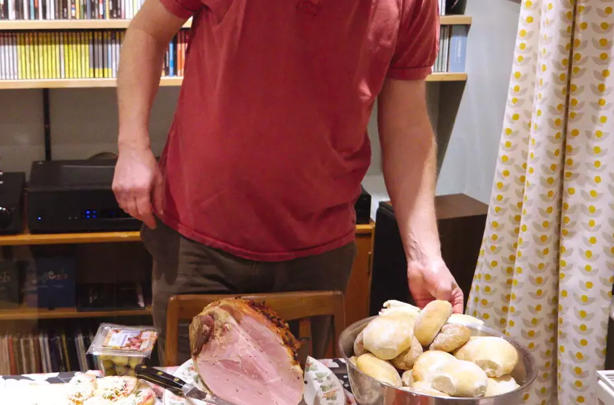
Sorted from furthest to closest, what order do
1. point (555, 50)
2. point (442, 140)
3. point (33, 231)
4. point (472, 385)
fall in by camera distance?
point (442, 140) > point (33, 231) > point (555, 50) > point (472, 385)

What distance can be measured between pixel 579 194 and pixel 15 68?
1.70 metres

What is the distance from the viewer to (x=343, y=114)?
150cm

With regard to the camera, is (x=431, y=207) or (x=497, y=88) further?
(x=497, y=88)

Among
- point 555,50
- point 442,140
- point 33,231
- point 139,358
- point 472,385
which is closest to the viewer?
point 472,385

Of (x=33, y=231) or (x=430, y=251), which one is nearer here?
(x=430, y=251)

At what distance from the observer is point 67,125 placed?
2.87 m

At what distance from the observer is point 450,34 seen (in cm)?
285

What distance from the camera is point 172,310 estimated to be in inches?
58.5

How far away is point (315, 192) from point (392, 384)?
0.52 metres

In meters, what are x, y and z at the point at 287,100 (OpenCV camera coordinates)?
(-0.03, -0.17, 1.45)

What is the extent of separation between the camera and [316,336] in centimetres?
161

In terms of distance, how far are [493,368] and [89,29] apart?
6.19ft

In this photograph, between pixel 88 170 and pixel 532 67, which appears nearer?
pixel 532 67

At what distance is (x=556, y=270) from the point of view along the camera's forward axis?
6.69ft

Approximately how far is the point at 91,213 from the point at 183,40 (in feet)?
2.09

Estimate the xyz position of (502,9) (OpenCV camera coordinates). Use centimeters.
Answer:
(59, -58, 259)

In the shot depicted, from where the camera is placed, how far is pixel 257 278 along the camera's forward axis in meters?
1.58

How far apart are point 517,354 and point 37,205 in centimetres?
170

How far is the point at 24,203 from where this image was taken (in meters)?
2.61

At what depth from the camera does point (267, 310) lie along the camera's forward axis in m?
1.29

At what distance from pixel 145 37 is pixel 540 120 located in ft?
3.04

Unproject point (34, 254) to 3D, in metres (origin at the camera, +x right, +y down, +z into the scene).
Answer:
(-0.83, 0.16, 2.57)
